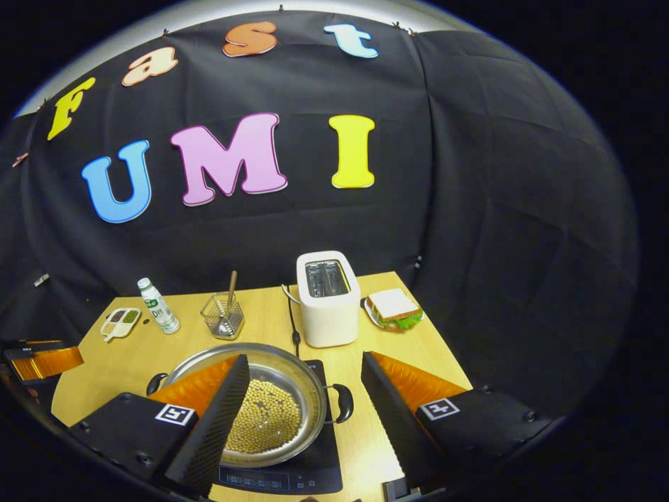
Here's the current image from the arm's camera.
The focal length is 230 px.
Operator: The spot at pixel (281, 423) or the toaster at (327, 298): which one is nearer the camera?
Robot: the spot at pixel (281, 423)
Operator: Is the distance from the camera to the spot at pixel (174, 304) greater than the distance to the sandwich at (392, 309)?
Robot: yes
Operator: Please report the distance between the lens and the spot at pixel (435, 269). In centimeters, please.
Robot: about 102.7 cm
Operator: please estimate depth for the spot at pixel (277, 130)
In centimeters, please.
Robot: about 66.9 cm
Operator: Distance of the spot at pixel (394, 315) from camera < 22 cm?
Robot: no
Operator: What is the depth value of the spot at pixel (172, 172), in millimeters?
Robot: about 618 mm
